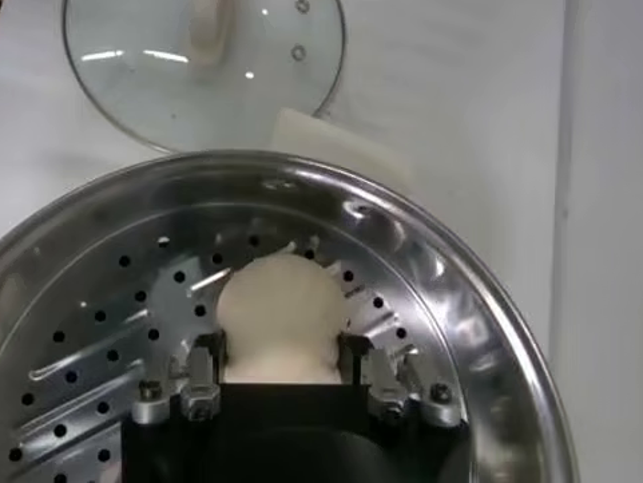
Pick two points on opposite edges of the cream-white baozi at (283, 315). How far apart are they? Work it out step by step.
Actual span ≈ 7.1 cm
Endpoints: (215, 315), (350, 315)
Span in the image = 350 - 215 = 135 px
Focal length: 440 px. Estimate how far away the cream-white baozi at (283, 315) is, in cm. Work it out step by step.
Depth = focal length × actual span / span in the image = 440 × 7.1 / 135 = 23.1 cm
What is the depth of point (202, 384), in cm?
15.8
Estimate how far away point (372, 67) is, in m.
0.46
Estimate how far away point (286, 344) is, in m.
0.22
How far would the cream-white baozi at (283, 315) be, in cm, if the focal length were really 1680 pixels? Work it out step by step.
Depth = focal length × actual span / span in the image = 1680 × 7.1 / 135 = 88.4 cm
